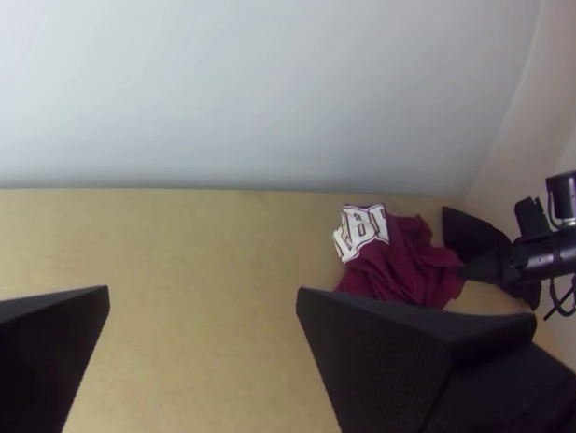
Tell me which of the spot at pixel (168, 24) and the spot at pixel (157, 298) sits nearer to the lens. The spot at pixel (157, 298)
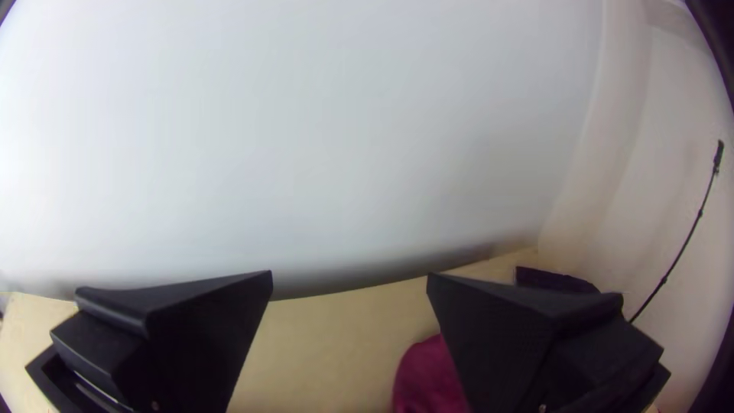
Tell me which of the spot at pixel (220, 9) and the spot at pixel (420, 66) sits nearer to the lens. The spot at pixel (220, 9)
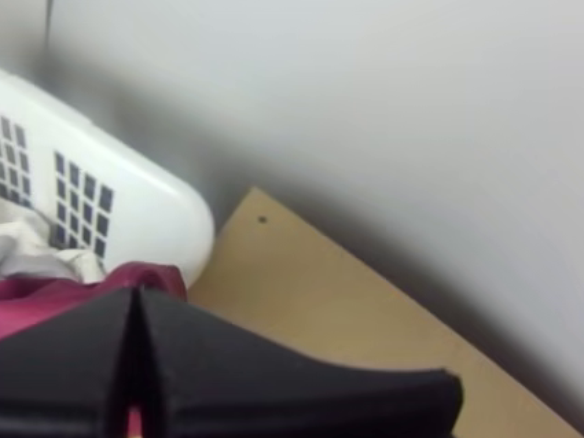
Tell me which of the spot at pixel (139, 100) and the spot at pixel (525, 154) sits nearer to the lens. The spot at pixel (525, 154)
